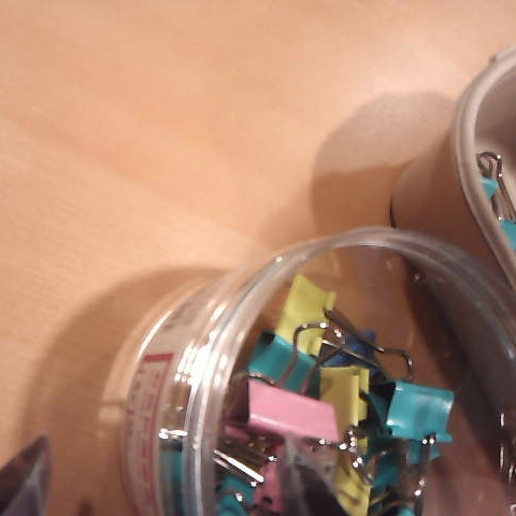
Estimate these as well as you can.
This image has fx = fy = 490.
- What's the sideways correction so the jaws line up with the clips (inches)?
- For the clips: 1.5 inches right.
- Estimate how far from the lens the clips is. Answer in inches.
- I'd estimate 5.0 inches.
